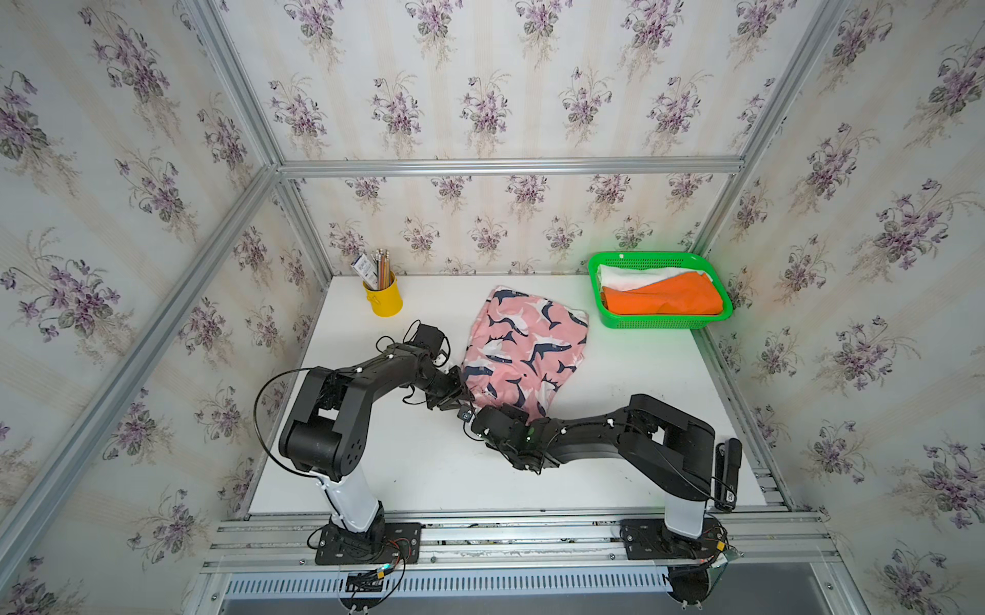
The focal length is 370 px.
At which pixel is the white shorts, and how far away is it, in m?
(612, 280), 1.119 m
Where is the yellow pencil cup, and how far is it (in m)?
(387, 302), 1.062 m
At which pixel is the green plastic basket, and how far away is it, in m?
(613, 321), 1.028 m
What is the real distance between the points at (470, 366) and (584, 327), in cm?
34.2
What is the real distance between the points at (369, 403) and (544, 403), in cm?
51.3
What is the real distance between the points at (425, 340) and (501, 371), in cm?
27.0
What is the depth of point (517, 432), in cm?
70.2
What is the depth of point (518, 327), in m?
1.08
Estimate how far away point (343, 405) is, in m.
0.53
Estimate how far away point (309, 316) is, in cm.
116.0
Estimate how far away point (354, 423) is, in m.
0.48
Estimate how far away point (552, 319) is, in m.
1.10
